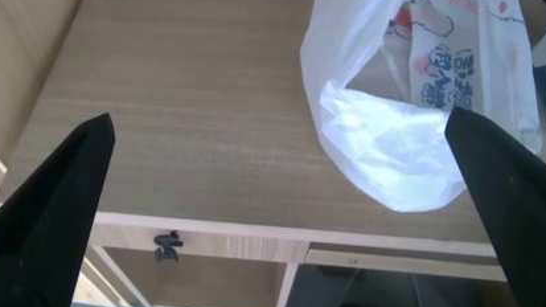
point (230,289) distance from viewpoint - 96.3 cm
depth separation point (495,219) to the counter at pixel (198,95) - 37.9 cm
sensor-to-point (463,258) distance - 49.2 cm
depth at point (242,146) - 45.6 cm
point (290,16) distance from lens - 57.2 cm
